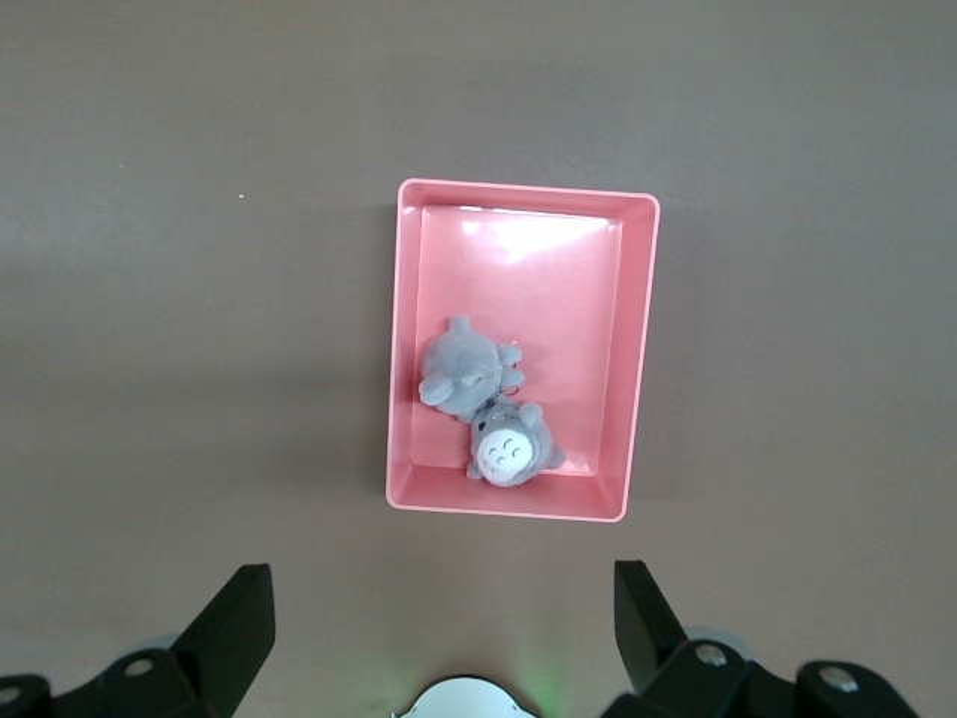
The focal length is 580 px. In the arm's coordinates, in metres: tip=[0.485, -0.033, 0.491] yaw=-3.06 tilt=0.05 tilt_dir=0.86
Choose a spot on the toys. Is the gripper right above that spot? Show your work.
Toys: pixel (486, 395)
Spot straight below the gripper: (483, 353)
Error right in the image: about 0.002 m
Error up in the image: about -0.045 m
Image right, in the arm's axes = (cos(yaw), sin(yaw)) = (cos(-3.06), sin(-3.06)) = (-0.997, -0.082)
Image up, in the arm's axes = (-sin(yaw), cos(yaw)) = (0.082, -0.997)
Move = error right * image right + error up * image up = 0.002 * (-0.997, -0.082) + (-0.045) * (0.082, -0.997) = (-0.006, 0.045) m
New position = tip + move = (0.485, -0.033) + (-0.006, 0.045) = (0.479, 0.012) m
Length of the move = sqrt((-0.006)^2 + 0.045^2) = 0.045 m
Lined up (within 0.02 m)? 0.045 >= 0.02, so no
